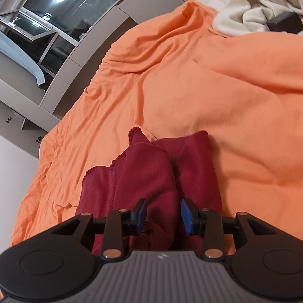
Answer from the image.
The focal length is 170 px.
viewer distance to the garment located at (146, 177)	17.5 cm
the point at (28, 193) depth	95.0 cm
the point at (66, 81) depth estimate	154.3 cm
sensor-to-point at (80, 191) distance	46.3 cm
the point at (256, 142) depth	15.3 cm
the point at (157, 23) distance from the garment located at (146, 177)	61.5 cm
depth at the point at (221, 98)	19.2 cm
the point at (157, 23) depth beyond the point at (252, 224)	44.2 cm
